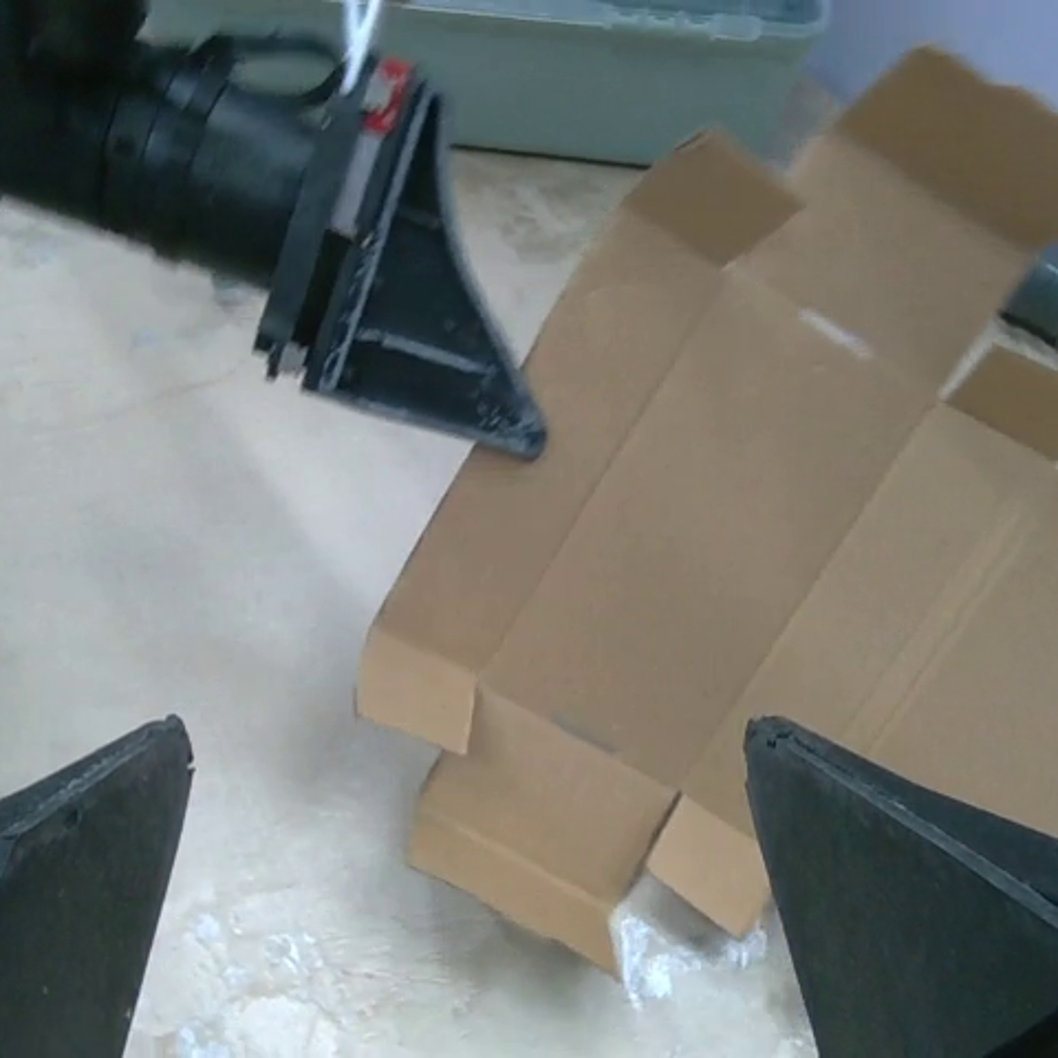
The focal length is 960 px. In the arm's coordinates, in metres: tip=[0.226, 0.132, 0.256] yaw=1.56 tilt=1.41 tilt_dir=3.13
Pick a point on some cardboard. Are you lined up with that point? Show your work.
Cardboard: at (803, 541)
Spot straight below the gripper: (464, 991)
Gap right in the picture ≈ 0.120 m
Gap up in the picture ≈ 0.129 m
Picture right, in the arm's axes = (cos(yaw), sin(yaw)) = (cos(1.56), sin(1.56)) = (0.011, 1.000)
Picture up, in the arm's axes = (-sin(yaw), cos(yaw)) = (-1.000, 0.011)
Move = gap right × picture right + gap up × picture up = 0.120 × (0.011, 1.000) + 0.129 × (-1.000, 0.011) = (-0.128, 0.121) m
Target = tip + move = (0.226, 0.132) + (-0.128, 0.121) = (0.098, 0.253) m
Length of the move = √((-0.128)² + 0.121²) = 0.176 m
Lined up (within 0.02 m)? 0.176 ≥ 0.02, so no
